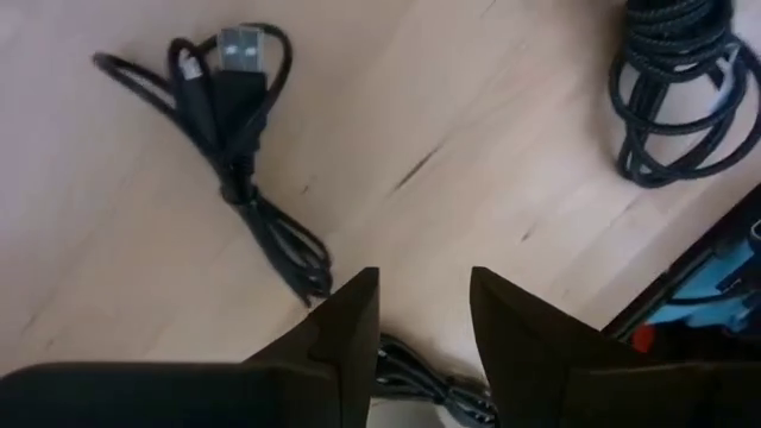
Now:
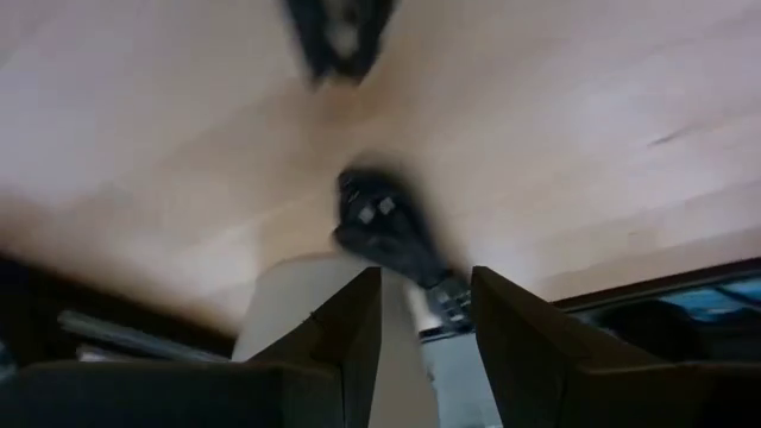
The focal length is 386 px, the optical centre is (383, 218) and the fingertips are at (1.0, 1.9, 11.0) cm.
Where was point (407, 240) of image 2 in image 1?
[406, 371]
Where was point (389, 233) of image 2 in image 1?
[390, 371]
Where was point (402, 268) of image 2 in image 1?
[416, 390]
